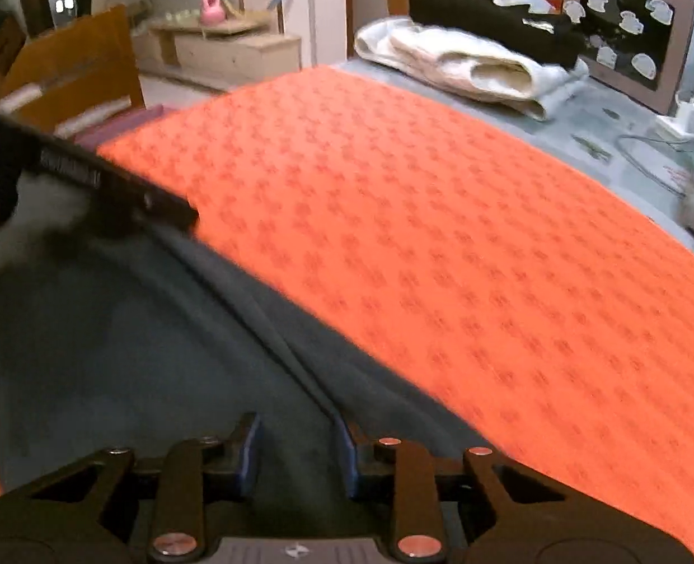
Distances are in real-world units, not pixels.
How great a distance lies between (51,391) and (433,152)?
33.2cm

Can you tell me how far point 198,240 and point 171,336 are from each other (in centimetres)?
8.2

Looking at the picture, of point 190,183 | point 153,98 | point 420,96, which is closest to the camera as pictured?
point 190,183

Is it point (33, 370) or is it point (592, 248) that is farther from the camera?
point (592, 248)

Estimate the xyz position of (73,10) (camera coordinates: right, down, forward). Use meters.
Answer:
(-2.912, -3.210, 3.208)

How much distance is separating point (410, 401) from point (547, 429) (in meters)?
0.07

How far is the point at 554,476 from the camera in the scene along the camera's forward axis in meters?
0.16

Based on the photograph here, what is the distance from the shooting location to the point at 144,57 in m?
3.36

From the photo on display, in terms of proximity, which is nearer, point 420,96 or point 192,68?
point 420,96

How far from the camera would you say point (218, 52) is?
2.61 m

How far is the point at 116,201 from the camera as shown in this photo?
0.633ft

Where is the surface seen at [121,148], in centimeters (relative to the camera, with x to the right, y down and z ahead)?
(-21.5, -13.7, 35.3)

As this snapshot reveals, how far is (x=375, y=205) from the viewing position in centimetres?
28.6

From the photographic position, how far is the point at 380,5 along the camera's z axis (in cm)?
308.7

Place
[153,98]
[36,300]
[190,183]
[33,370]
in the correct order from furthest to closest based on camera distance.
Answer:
[153,98]
[190,183]
[36,300]
[33,370]

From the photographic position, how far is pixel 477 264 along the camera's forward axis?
0.25 metres

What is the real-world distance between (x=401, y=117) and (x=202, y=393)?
331mm

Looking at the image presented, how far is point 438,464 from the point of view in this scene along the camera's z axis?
0.09 m

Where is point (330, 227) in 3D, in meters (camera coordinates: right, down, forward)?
(-0.010, -0.035, 0.268)

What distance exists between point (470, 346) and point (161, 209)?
0.19 meters

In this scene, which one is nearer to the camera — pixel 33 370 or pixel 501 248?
pixel 33 370

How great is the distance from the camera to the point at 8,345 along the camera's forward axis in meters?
0.18

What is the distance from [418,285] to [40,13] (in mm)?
5234
